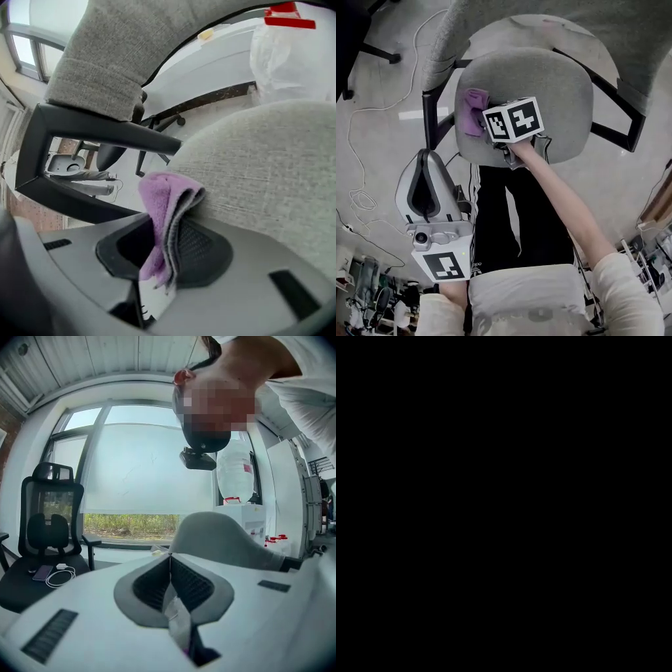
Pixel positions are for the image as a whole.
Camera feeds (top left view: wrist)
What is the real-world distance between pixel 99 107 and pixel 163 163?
32.91 inches

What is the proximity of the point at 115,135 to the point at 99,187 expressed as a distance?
151.7 cm

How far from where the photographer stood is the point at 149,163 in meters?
1.072

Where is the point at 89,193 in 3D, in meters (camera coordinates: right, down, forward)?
(-1.071, 0.361, 1.137)

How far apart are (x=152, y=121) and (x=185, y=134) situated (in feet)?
1.365

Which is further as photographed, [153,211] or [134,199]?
[134,199]

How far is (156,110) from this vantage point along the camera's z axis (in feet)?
3.120

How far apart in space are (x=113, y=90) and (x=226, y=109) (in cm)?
76.9

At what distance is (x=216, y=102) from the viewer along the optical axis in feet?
2.142

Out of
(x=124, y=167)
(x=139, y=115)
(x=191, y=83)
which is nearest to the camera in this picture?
(x=139, y=115)

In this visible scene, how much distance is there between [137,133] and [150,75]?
0.088 m

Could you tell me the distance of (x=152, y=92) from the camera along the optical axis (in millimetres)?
724

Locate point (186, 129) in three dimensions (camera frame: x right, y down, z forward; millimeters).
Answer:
(160, -328, 814)

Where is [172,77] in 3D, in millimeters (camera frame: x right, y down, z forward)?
(32, -636, 559)

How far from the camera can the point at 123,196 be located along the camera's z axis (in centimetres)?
131.9

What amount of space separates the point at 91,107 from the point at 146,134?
8.9cm

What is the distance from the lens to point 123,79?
0.094 m

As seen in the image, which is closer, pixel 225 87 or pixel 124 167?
pixel 225 87

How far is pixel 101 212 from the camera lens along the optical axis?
0.402ft

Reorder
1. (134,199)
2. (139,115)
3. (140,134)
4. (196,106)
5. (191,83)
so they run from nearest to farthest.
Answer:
(140,134) → (139,115) → (191,83) → (196,106) → (134,199)

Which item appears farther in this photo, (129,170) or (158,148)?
(129,170)

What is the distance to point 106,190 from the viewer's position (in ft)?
4.400

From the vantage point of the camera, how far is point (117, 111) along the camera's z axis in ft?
0.368
